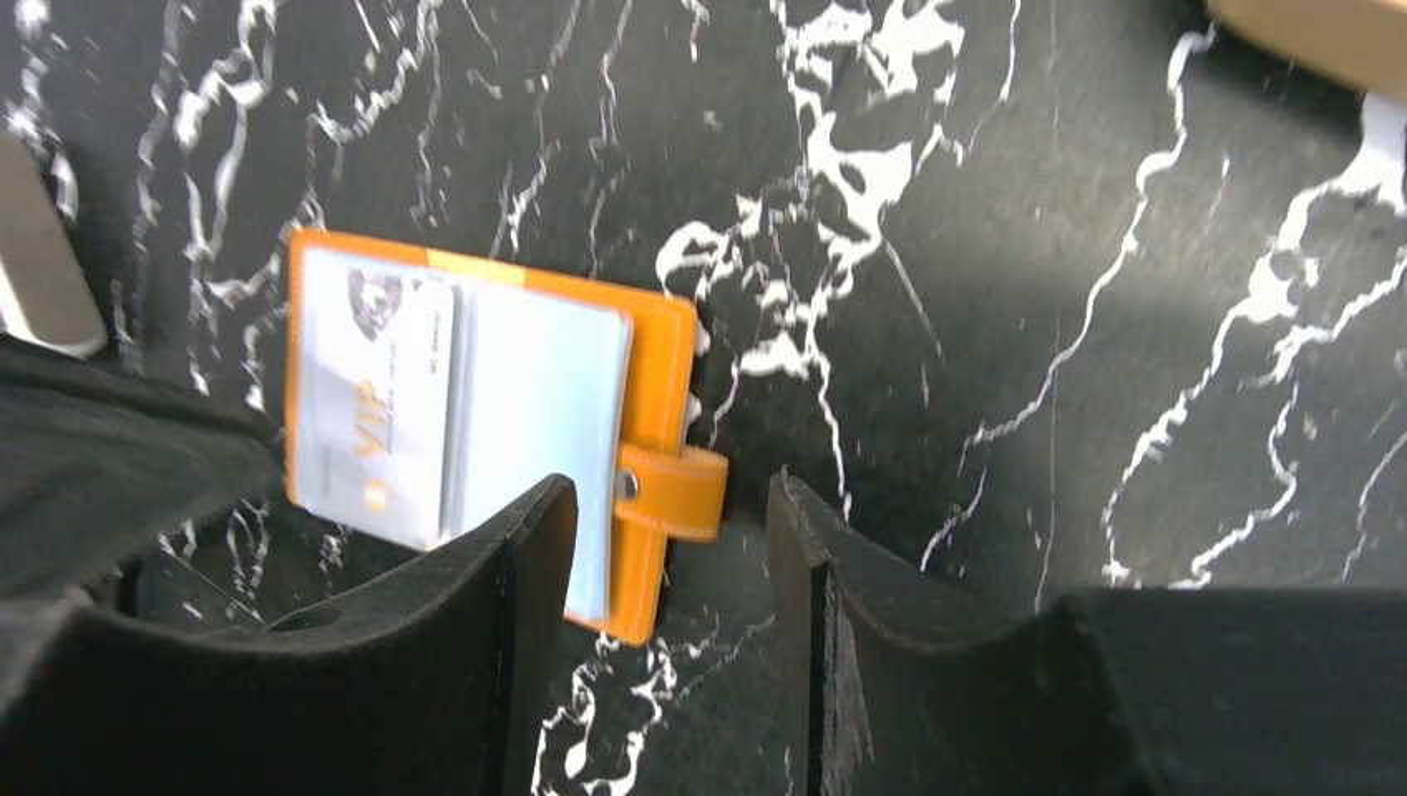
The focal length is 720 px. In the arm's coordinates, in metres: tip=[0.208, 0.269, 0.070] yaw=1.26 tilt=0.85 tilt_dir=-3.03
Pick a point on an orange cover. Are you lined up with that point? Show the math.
Orange cover: pixel (671, 473)
Going straight down, the gripper lands at: (760, 446)
Offset right in the image ≈ -0.019 m
Offset up in the image ≈ -0.006 m
Image right, in the arm's axes = (cos(yaw), sin(yaw)) = (cos(1.26), sin(1.26)) = (0.306, 0.952)
Image up, in the arm's axes = (-sin(yaw), cos(yaw)) = (-0.952, 0.306)
Move = offset right * image right + offset up * image up = -0.019 * (0.306, 0.952) + (-0.006) * (-0.952, 0.306) = (0.000, -0.020) m
Target = tip + move = (0.208, 0.269) + (0.000, -0.020) = (0.208, 0.249) m
Distance to move = sqrt(0.000^2 + (-0.020)^2) = 0.02000 m
Lined up (within 0.02 m)? 0.02000 >= 0.02, so no
